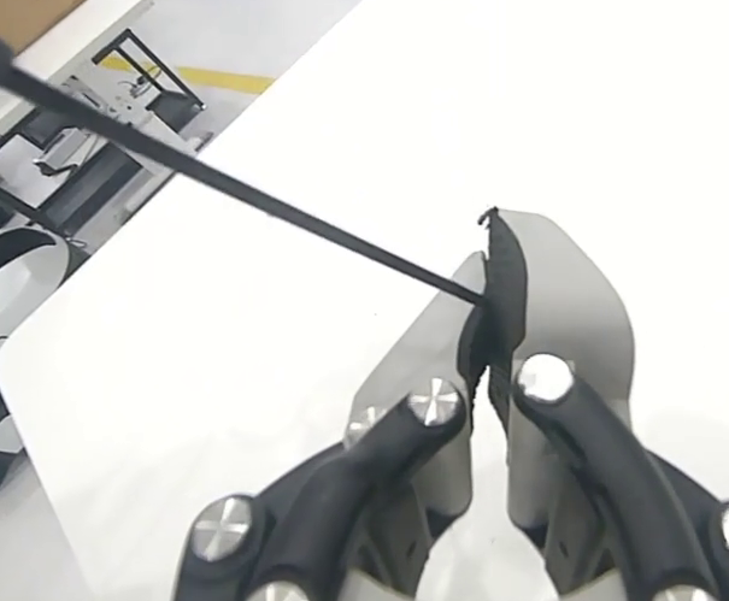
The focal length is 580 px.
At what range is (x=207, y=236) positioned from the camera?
48.0 cm

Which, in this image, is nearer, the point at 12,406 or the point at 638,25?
the point at 638,25

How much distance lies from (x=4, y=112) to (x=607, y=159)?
140.5 cm

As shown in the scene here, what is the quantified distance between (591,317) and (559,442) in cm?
2.6

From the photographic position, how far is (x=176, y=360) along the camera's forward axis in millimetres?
412

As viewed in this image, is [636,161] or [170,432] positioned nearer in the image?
[636,161]

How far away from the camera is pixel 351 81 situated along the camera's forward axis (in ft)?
1.64

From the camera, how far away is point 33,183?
237.3cm

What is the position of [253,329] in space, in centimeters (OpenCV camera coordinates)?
(-6.3, 1.6, 38.2)

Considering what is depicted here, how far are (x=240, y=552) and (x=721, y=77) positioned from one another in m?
0.33

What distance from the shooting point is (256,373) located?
357mm

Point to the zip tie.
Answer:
[200, 163]

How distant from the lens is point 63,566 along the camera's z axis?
1.39 meters

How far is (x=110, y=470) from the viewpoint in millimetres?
383

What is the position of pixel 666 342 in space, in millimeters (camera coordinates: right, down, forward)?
(133, 18, 214)

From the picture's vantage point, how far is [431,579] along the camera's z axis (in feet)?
0.74

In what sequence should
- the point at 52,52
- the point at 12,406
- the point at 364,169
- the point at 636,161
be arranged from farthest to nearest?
the point at 52,52 → the point at 12,406 → the point at 364,169 → the point at 636,161

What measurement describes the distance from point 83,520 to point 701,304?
1.183ft
